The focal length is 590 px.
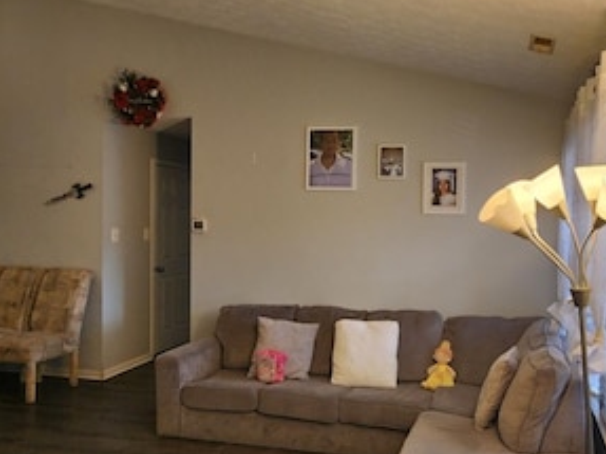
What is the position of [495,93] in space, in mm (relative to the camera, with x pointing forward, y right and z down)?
(4252, 1432, -981)

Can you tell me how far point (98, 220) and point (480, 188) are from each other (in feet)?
10.9

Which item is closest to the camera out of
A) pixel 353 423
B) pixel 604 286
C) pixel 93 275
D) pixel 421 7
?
pixel 604 286

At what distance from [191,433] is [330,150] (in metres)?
2.25

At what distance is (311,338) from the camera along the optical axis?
4.20m

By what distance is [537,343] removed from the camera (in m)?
2.98

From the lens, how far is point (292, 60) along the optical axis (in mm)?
4695

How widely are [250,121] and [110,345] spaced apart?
2.42 meters

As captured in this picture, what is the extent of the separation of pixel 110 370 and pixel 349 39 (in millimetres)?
3616

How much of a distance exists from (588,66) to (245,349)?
2940 millimetres

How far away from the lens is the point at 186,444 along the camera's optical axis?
3.89 meters

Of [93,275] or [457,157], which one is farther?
[93,275]

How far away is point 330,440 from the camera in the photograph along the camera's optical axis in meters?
3.66

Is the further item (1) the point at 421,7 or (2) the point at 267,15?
(2) the point at 267,15

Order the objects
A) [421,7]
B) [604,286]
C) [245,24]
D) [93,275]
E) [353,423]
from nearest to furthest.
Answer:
[604,286]
[421,7]
[353,423]
[245,24]
[93,275]

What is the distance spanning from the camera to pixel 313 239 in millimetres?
4677

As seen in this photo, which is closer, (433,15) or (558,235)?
(433,15)

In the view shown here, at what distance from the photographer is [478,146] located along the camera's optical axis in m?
4.29

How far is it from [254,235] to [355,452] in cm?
194

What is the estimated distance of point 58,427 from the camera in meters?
4.28

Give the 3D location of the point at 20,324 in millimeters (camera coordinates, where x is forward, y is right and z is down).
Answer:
(5378, -2383, 835)

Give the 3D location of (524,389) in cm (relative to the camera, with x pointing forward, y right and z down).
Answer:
(259, 102, 74)

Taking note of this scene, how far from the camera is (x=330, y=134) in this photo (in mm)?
4609
